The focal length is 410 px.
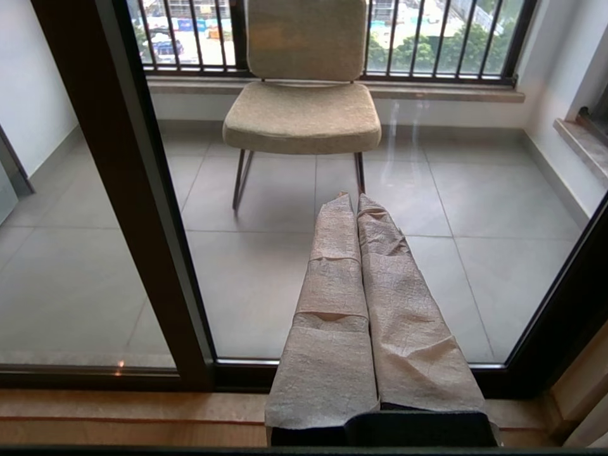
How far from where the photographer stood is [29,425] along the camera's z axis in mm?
1071

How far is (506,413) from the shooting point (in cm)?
108.5

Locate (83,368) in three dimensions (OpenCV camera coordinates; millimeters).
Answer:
(-609, 393, 1156)

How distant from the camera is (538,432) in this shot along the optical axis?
3.398 feet

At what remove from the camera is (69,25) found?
53.6 cm

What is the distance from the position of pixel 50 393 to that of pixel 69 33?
99.4cm

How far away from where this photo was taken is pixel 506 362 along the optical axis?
1099 mm

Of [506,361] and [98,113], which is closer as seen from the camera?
[98,113]

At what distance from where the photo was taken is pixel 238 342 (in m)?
1.218

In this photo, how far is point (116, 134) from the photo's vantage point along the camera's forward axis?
25.08 inches

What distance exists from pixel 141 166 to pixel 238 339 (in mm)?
707

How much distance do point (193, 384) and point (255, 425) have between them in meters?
0.204

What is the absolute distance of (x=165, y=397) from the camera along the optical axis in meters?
1.135

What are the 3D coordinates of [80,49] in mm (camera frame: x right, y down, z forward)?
(-293, -234, 556)

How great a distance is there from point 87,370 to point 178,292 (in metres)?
0.491

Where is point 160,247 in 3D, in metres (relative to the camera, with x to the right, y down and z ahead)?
(-0.270, 0.038, 0.793)

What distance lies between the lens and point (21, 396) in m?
1.124

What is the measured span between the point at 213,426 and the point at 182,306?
38.6 centimetres

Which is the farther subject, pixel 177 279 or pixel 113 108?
pixel 177 279

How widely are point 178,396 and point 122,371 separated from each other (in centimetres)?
16.7
